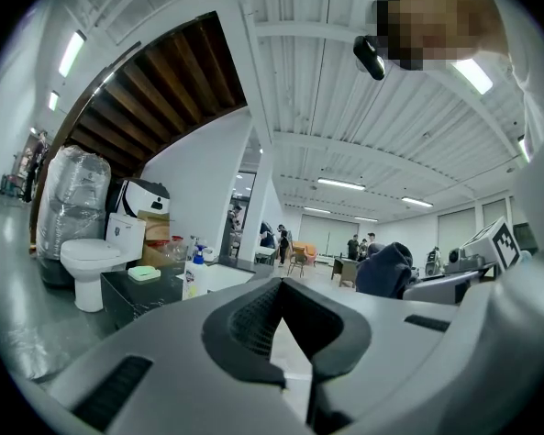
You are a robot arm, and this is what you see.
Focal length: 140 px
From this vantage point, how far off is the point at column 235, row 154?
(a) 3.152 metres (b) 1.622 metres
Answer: (b) 1.622 metres
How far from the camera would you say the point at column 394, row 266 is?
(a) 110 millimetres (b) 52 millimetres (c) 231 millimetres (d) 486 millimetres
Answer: (a) 110 millimetres
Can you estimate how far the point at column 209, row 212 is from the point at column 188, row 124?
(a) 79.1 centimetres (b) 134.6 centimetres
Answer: (b) 134.6 centimetres
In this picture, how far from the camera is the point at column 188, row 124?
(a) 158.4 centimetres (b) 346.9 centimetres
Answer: (a) 158.4 centimetres
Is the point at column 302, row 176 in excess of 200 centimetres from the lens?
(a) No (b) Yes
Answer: (b) Yes
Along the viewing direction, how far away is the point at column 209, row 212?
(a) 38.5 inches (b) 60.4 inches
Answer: (b) 60.4 inches
